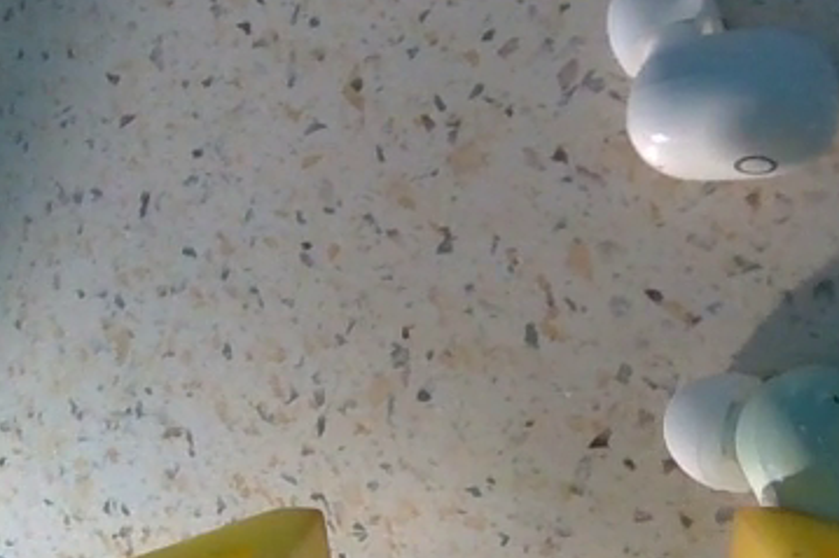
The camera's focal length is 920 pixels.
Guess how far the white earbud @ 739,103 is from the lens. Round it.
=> 0.09 metres
